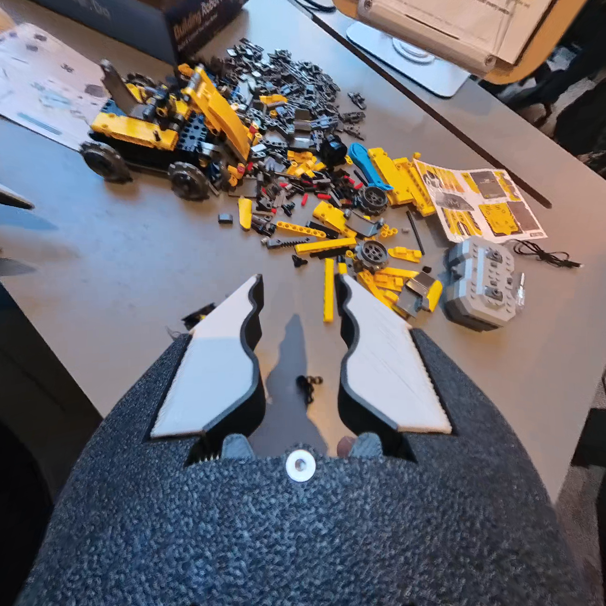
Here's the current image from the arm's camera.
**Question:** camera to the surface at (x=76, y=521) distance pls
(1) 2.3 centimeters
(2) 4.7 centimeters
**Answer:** 2

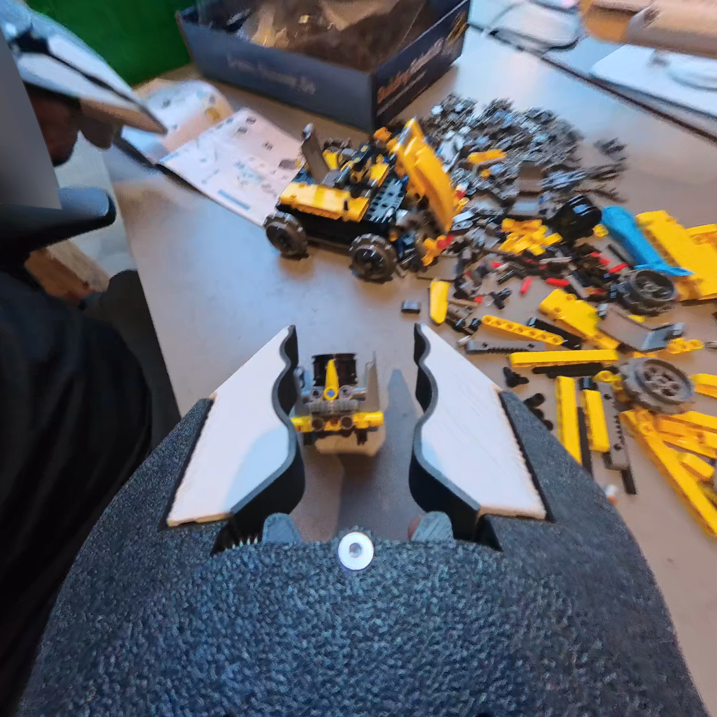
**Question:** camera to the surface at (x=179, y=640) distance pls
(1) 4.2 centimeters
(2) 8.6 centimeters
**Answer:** 1

